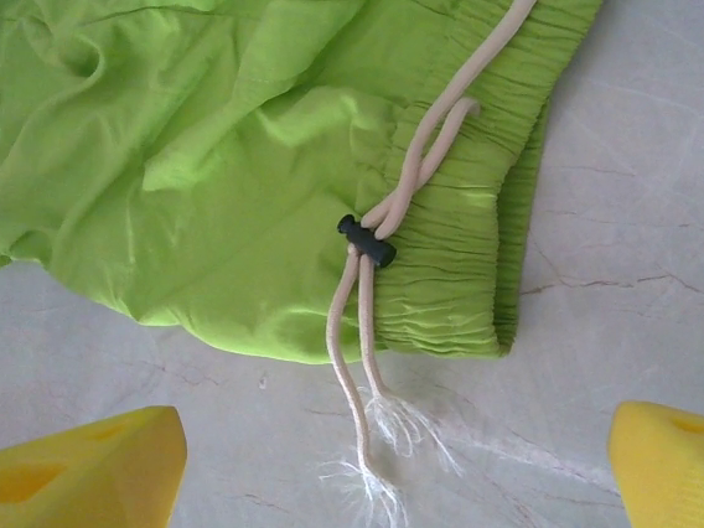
Q: If the gathered waistband near (467, 234) were nudged toward the picture's centre line, which way would it travel, left or right?
A: Left.
Q: To move the gathered waistband near (467, 234) farther from the frame's centre, would a right or left pan of the camera help?
A: Left.
